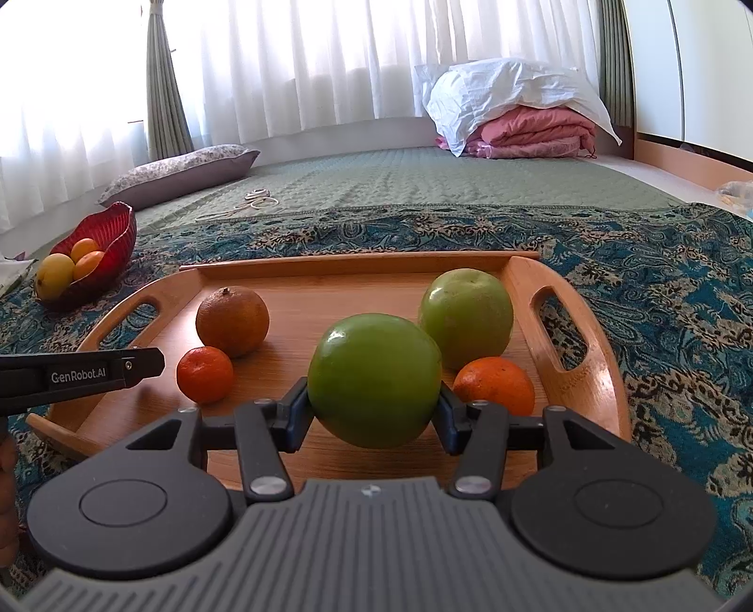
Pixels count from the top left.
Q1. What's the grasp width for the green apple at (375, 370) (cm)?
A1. Around 4.5 centimeters.

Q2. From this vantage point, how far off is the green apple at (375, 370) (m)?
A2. Around 0.110 meters.

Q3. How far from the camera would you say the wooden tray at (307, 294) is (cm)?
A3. Around 30.6 centimeters.

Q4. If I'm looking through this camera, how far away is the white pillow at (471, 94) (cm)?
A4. Around 108.7 centimeters.

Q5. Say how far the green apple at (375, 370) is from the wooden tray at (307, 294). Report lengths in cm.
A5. Around 20.7 centimeters.

